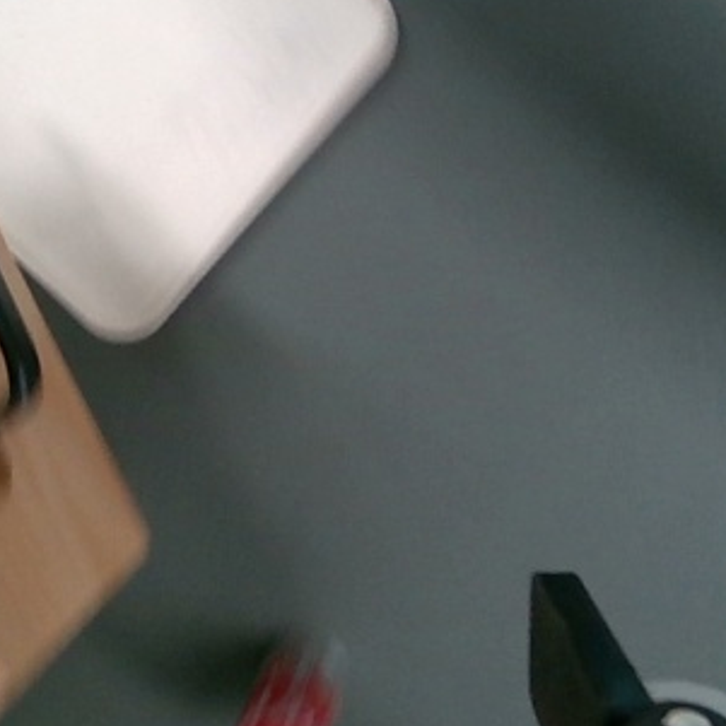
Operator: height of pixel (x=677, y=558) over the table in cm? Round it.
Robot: Around 0cm.
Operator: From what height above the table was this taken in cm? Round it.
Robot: Around 56cm.
